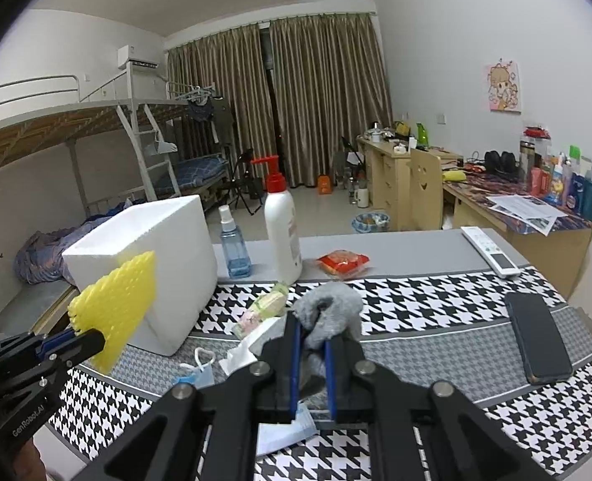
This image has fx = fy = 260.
* **point (262, 206) behind the grey cloth at (332, 306) (depth) (m):** 3.17
* **the houndstooth cover at (435, 302) camera range (m):** 0.32
* **Euclidean point (435, 66)–the houndstooth cover at (435, 302) (m):** 2.31
* **point (453, 90) vs point (214, 71) closest:** point (453, 90)
* **further back: point (203, 67) or point (435, 66):** point (203, 67)
* **front-most of point (345, 80), point (314, 406):** point (314, 406)
